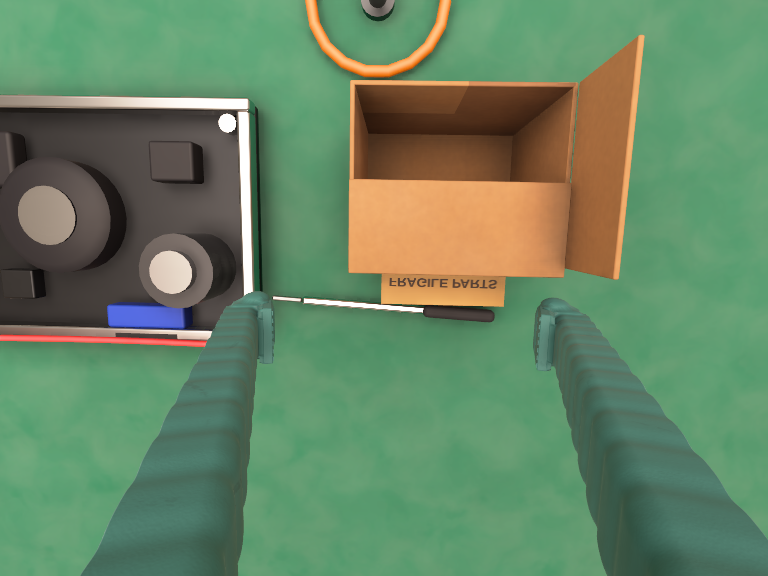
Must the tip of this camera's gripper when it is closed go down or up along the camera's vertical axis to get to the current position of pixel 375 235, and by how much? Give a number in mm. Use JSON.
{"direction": "up", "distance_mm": 62}

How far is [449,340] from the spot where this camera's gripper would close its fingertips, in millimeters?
115

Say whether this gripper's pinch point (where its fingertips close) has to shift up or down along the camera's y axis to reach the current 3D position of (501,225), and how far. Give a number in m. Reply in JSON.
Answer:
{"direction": "up", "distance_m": 0.068}

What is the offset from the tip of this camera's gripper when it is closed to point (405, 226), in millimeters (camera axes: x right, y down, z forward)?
(-1, -67, -47)

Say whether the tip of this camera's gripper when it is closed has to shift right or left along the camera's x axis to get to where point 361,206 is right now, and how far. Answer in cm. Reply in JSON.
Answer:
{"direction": "left", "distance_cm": 2.9}

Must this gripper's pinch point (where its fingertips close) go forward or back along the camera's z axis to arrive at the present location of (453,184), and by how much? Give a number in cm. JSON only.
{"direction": "back", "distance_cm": 5.1}

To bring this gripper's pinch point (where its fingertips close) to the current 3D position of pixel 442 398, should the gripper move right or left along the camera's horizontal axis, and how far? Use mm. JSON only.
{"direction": "right", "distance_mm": 46}

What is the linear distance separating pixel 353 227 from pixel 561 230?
0.132 metres

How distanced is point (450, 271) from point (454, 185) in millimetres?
54

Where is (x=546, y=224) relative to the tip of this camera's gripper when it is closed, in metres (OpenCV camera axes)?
(0.088, -0.068, -0.049)

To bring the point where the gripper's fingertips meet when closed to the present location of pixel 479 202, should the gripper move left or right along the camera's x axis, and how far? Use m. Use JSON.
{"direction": "right", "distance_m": 0.046}

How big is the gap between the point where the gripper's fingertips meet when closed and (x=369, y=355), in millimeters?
116

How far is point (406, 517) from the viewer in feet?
1.414

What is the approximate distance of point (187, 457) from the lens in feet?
0.309

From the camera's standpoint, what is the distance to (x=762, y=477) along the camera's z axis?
41.3 cm

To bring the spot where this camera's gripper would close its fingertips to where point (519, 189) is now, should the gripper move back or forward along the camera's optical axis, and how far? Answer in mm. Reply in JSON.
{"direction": "back", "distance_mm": 52}

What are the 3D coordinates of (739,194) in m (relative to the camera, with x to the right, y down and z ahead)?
(0.334, -0.088, 0.373)

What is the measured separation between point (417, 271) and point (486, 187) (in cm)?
6.8

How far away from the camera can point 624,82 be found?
7.62 inches

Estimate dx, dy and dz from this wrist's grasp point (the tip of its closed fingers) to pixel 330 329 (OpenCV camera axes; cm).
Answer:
(-6.9, 1.4, 10.1)
